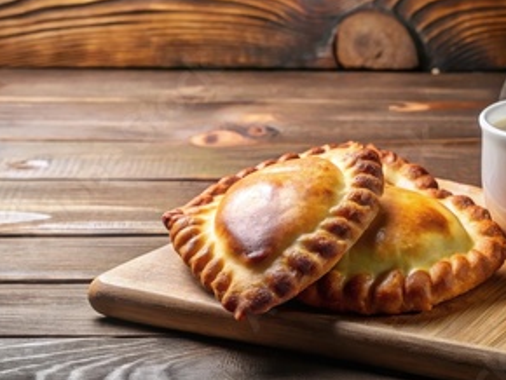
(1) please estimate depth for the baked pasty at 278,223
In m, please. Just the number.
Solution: 0.880
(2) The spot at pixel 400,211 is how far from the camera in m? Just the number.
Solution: 0.905
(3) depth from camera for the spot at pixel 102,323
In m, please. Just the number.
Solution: 0.906
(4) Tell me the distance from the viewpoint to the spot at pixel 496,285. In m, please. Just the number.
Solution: 0.915
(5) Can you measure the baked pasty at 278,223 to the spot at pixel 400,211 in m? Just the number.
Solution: 0.064
